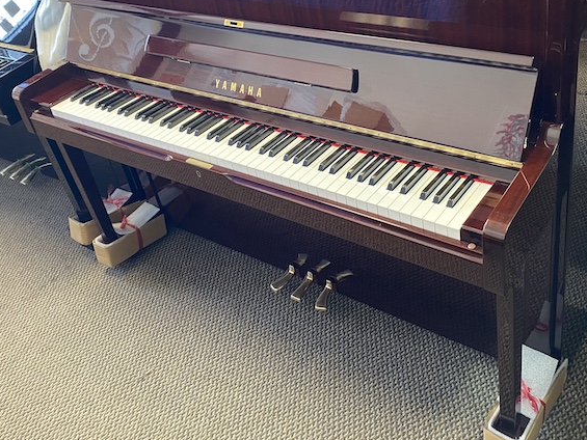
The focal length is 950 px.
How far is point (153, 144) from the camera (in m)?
2.703
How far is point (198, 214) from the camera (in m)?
3.403
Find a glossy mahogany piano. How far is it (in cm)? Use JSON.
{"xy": [352, 50], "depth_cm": 243.7}
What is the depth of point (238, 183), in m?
2.522
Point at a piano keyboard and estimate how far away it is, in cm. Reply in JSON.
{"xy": [288, 160], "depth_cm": 247.4}
